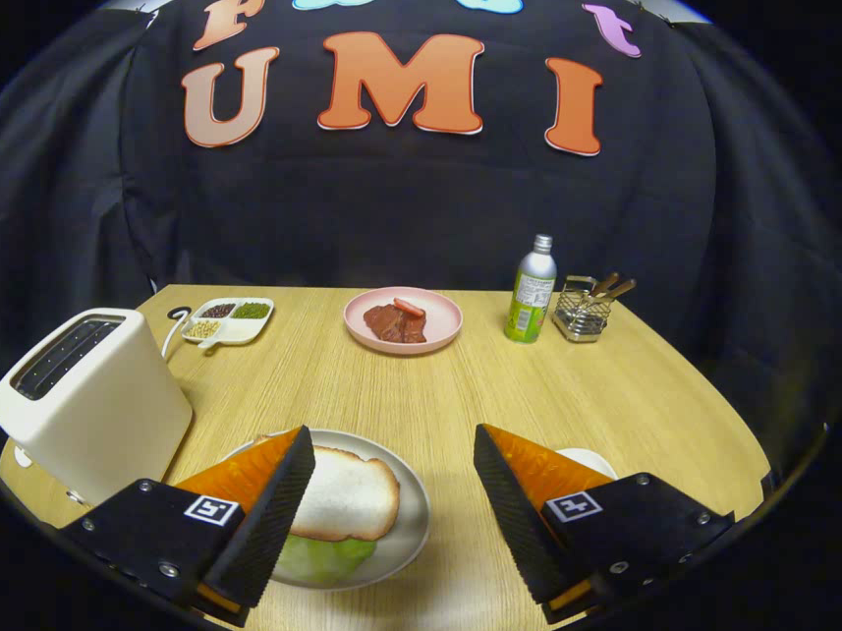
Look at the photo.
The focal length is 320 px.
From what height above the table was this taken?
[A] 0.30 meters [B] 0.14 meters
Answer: A
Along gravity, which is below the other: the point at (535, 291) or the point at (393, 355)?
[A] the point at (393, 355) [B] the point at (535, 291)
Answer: A
